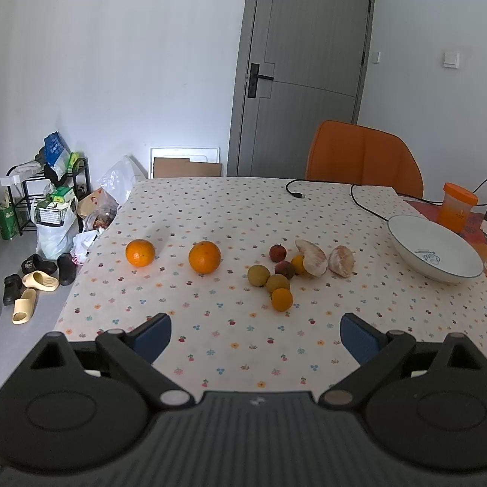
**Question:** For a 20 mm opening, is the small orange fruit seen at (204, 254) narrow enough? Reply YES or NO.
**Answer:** NO

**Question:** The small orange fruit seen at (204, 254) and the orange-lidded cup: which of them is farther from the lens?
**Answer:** the orange-lidded cup

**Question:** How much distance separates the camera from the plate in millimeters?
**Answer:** 482 mm

